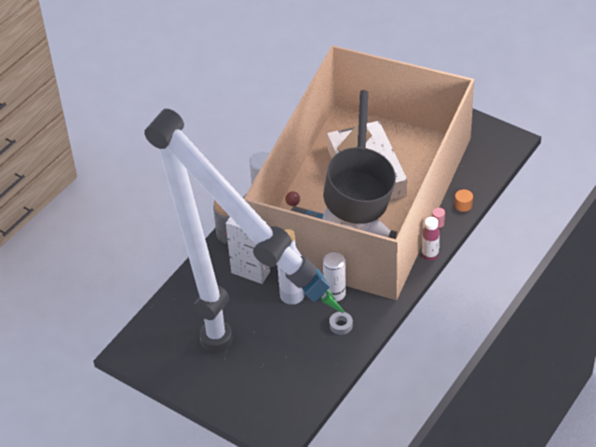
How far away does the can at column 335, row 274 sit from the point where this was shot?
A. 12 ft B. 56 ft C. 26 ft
A
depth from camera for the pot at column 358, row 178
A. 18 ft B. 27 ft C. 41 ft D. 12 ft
D
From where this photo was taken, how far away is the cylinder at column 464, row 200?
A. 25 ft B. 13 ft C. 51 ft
B
